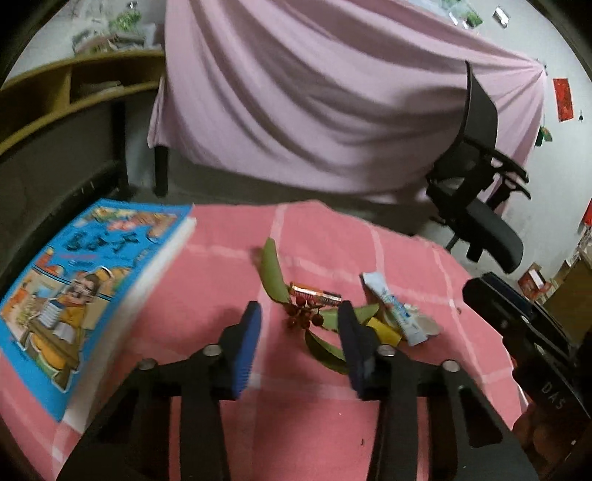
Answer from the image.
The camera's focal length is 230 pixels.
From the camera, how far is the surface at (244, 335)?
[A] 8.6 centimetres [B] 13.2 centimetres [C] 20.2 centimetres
A

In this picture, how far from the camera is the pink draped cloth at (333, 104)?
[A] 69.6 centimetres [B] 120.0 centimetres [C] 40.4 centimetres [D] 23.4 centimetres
A

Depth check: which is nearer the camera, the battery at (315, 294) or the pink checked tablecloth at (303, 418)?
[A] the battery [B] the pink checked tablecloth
B

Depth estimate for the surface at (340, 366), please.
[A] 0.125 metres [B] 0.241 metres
A

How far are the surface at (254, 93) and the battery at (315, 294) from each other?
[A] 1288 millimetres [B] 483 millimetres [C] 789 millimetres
C

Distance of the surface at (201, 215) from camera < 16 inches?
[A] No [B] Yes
B

